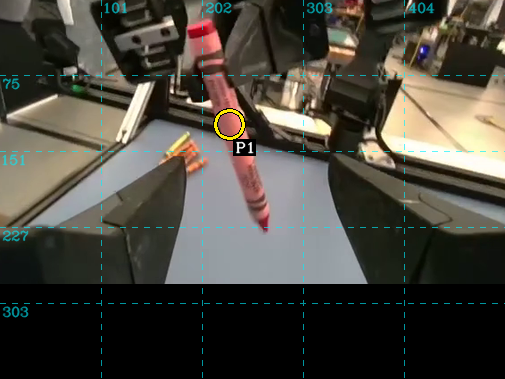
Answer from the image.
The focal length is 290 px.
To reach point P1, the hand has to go left.
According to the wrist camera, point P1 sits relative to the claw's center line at 1.8 centimetres up.
